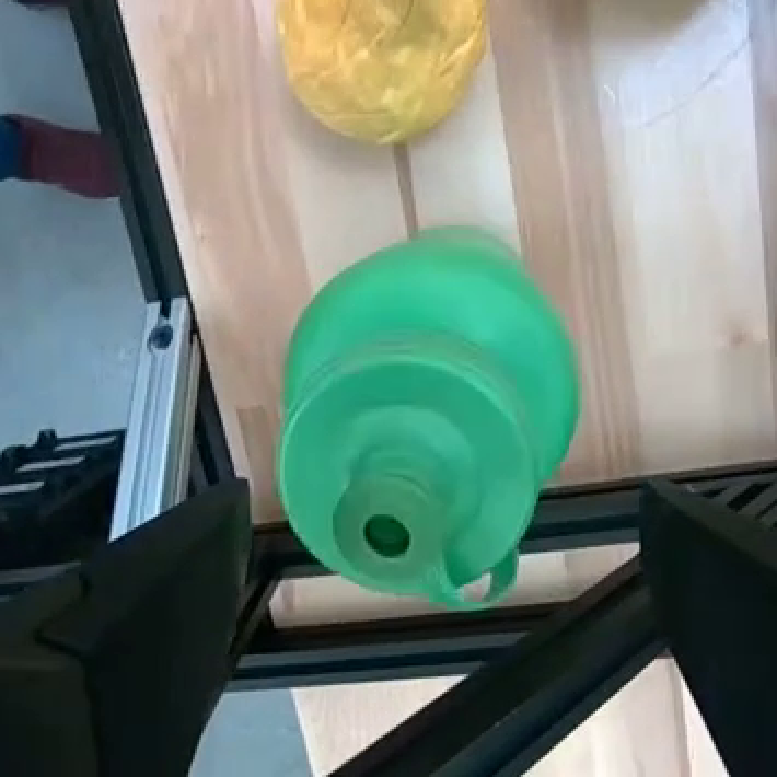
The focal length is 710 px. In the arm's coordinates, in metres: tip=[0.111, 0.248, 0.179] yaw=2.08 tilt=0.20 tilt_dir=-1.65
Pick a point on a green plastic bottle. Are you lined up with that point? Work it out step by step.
Green plastic bottle: at (430, 416)
Going straight down, the gripper lands at: (448, 510)
Gap right in the picture ≈ -0.004 m
Gap up in the picture ≈ 0.011 m
Picture right, in the arm's axes = (cos(yaw), sin(yaw)) = (cos(2.08), sin(2.08)) = (-0.487, 0.873)
Picture up, in the arm's axes = (-sin(yaw), cos(yaw)) = (-0.873, -0.487)
Move = gap right × picture right + gap up × picture up = -0.004 × (-0.487, 0.873) + 0.011 × (-0.873, -0.487) = (-0.008, -0.009) m
New position = tip + move = (0.111, 0.248) + (-0.008, -0.009) = (0.103, 0.239) m
Distance to move = √((-0.008)² + (-0.009)²) = 0.012 m
Lined up (within 0.02 m)? 0.012 < 0.02, so yes
